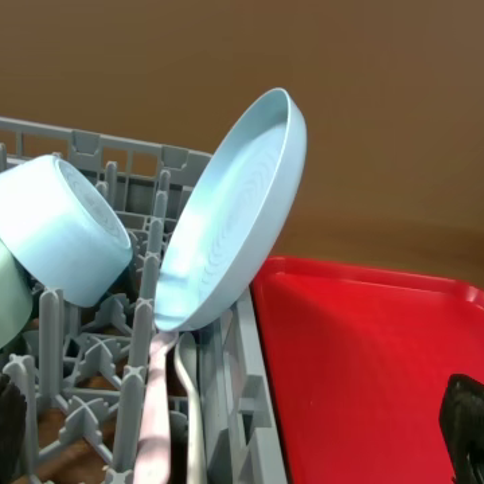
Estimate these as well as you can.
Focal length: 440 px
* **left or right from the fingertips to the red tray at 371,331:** right
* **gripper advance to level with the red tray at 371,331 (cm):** 27.2
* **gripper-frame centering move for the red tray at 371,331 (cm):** right 13.5 / down 19.1
